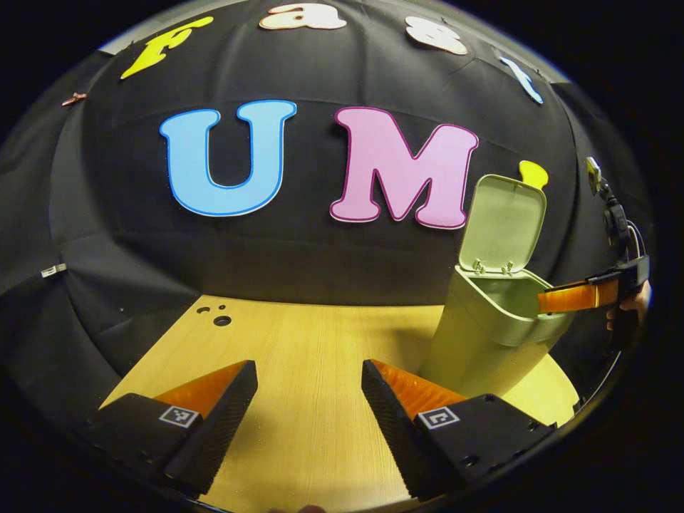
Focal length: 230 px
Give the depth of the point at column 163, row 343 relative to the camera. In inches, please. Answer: 16.0 inches.
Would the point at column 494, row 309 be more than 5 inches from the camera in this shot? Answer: Yes.
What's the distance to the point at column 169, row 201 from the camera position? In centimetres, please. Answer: 41.9 centimetres.
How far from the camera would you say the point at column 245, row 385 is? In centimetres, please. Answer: 11.0 centimetres.
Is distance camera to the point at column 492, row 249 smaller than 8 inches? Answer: No.
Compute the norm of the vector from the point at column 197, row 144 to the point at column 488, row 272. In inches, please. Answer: 26.6 inches.
